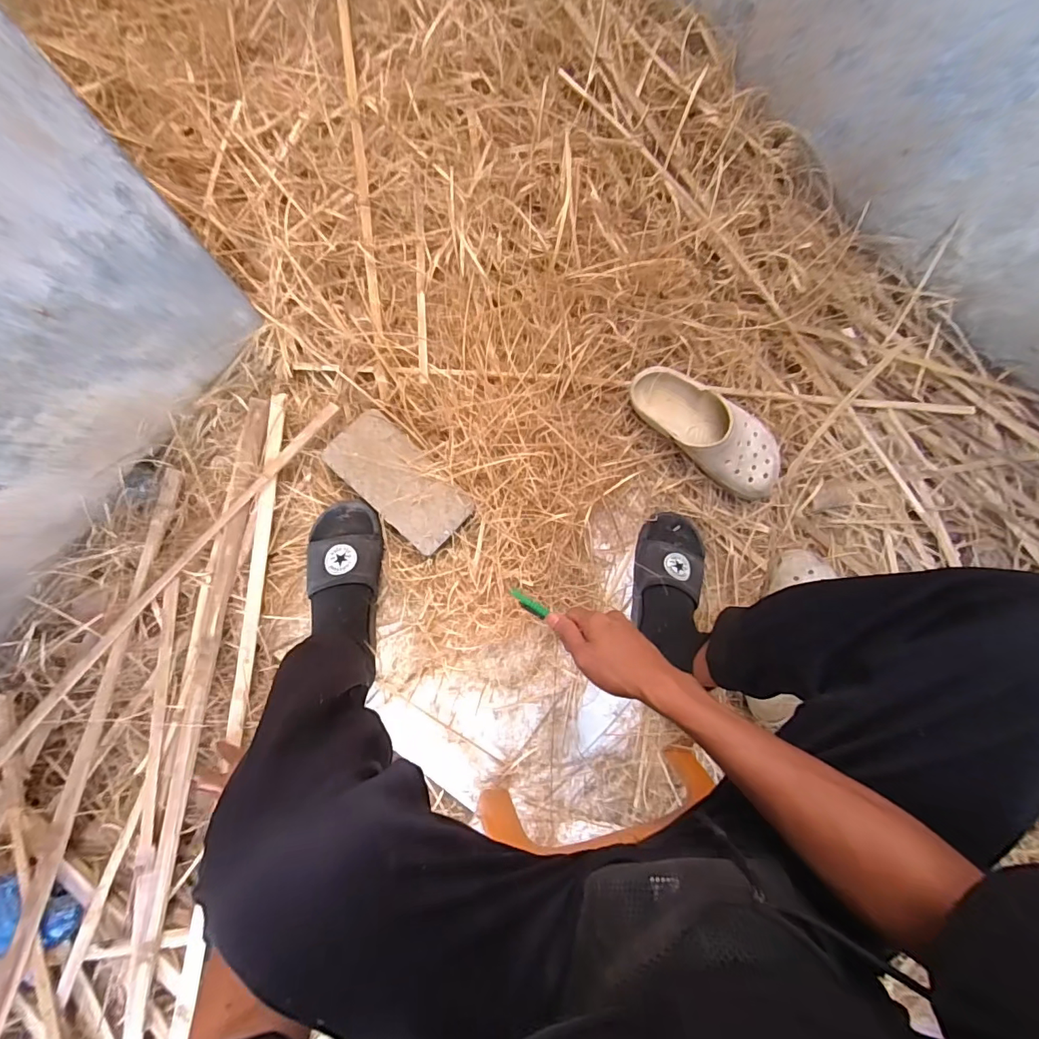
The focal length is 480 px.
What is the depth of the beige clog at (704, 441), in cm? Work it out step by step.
Opposite edges: (637, 373), (777, 485)
Actual size ~ 26.7 cm
Apparent size = sqrt((777 - 637)**2 + (485 - 373)**2) = 179 px
Depth = focal length * actual size / apparent size = 480 * 26.7 / 179 = 71.6 cm
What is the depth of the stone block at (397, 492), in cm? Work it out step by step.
Opposite edges: (345, 428), (453, 535)
Actual size ~ 21.8 cm
Apparent size = sqrt((453 - 345)**2 + (535 - 428)**2) = 152 px
Depth = focal length * actual size / apparent size = 480 * 21.8 / 152 = 68.8 cm
